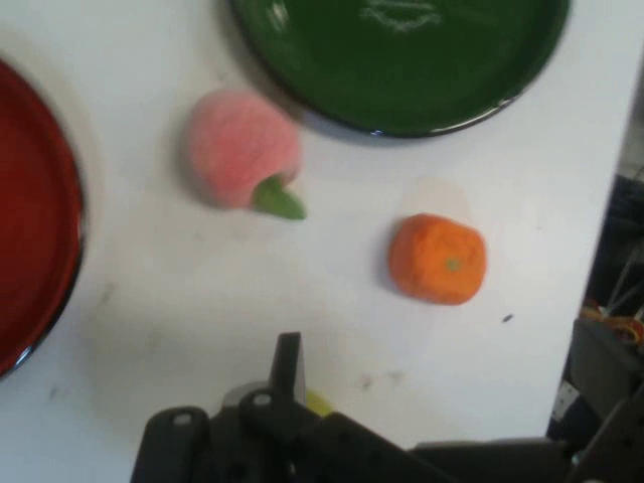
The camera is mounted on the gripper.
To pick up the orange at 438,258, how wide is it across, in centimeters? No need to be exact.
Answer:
~6 cm
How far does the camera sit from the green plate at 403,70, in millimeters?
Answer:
~414 mm
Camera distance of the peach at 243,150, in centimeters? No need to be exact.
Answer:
~35 cm
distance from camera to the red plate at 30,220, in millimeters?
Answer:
~393 mm
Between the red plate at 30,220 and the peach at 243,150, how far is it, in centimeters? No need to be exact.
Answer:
~15 cm
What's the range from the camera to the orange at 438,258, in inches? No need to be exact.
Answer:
~14 in
